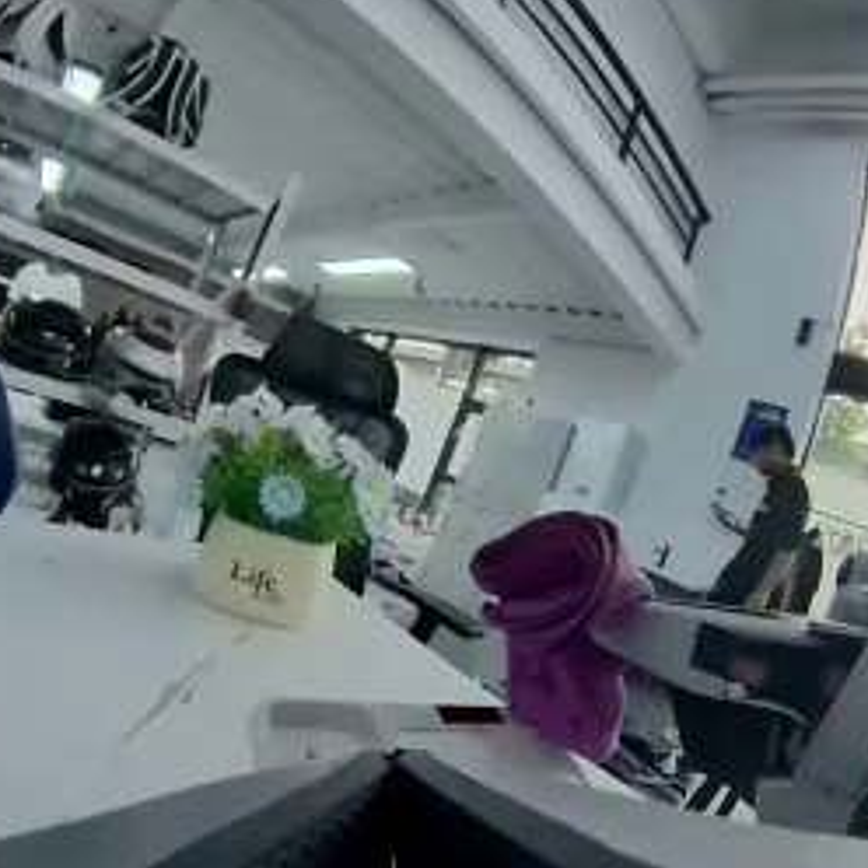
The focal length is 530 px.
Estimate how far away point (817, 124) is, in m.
3.091
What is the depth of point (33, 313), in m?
1.540
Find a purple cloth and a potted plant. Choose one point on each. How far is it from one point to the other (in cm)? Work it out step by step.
Purple cloth: pixel (558, 575), depth ≈ 23.7 cm
Potted plant: pixel (295, 488), depth ≈ 40.0 cm
Offset across the image ≈ 15.6 cm
Depth offset = 40.0 - 23.7 = 16.3 cm
Total distance = √(offset across the image² + depth offset²) = √(15.6² + 16.3²) = 22.6 cm
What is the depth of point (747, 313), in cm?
338.2
